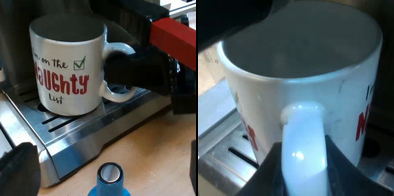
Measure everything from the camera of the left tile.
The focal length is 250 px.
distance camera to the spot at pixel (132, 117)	325 millimetres
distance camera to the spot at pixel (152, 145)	337 millimetres
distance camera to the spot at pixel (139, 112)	330 millimetres
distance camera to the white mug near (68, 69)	251 millimetres
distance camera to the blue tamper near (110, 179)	222 millimetres
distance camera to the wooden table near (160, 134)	351 millimetres
